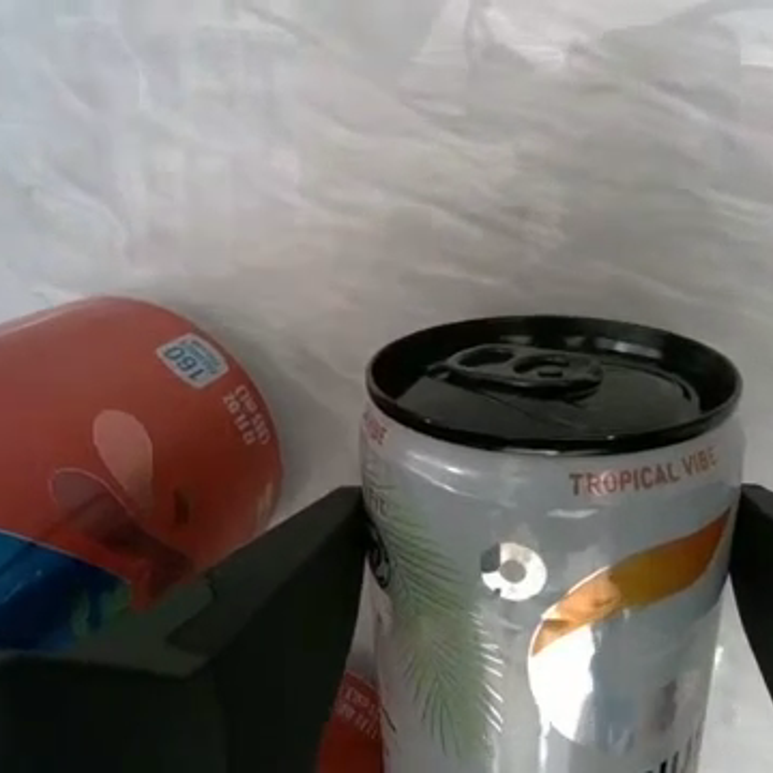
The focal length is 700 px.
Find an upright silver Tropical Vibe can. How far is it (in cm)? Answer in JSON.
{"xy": [546, 561], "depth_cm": 8.4}
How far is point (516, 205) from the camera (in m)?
0.12
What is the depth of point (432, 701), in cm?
9.1
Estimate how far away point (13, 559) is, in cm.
9.3
